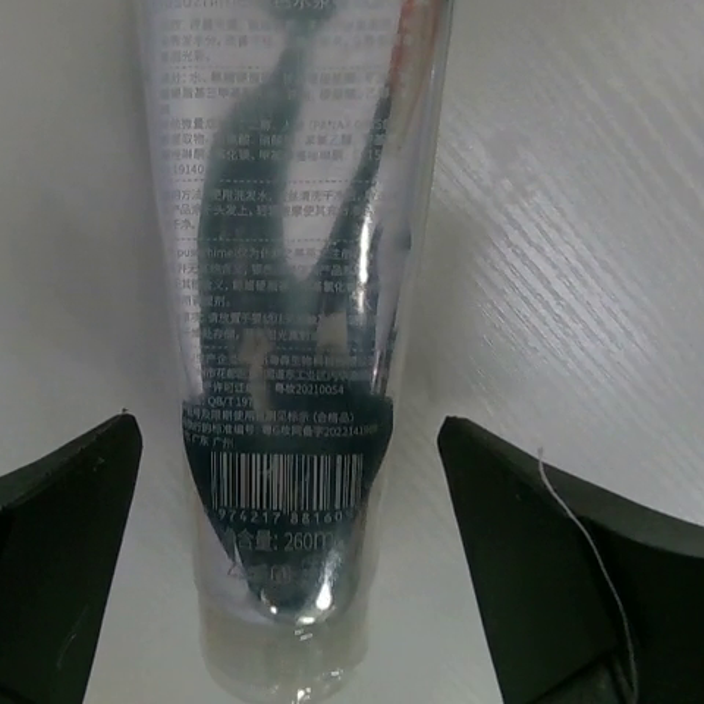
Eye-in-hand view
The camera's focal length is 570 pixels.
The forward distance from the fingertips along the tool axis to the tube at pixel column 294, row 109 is 3 centimetres.
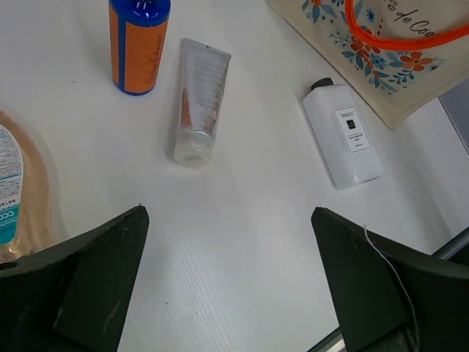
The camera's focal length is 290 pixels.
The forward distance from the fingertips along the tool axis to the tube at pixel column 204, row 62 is 31 centimetres.
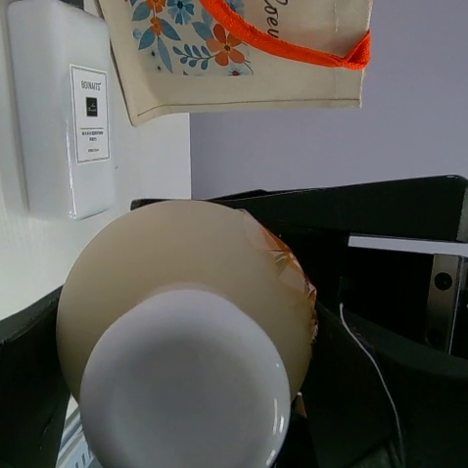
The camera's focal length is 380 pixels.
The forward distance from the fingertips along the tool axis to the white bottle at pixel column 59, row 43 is 20 centimetres.
